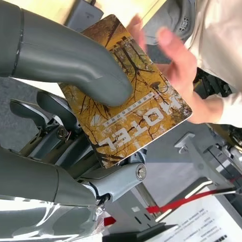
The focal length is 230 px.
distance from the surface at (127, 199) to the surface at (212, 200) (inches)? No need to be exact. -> 203
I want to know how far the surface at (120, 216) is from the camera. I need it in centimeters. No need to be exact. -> 119
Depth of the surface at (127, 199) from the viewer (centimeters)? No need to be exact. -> 125
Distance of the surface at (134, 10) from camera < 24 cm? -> no
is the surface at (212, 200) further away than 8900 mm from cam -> no
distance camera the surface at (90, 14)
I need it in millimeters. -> 387
